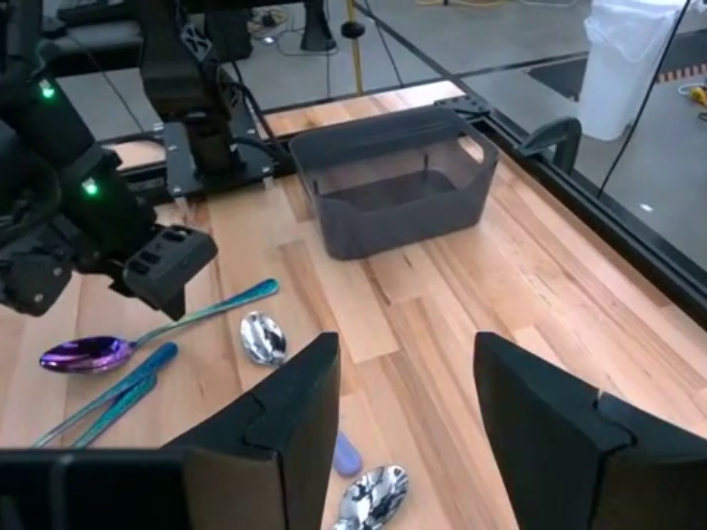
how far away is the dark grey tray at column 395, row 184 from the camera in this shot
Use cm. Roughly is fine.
59 centimeters

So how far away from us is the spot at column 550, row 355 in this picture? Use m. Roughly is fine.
0.39 meters

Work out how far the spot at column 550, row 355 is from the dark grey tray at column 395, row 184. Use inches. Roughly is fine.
11 inches

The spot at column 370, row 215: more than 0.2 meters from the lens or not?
yes

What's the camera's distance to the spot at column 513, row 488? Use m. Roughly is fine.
0.09 meters

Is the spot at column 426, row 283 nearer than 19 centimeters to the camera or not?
no

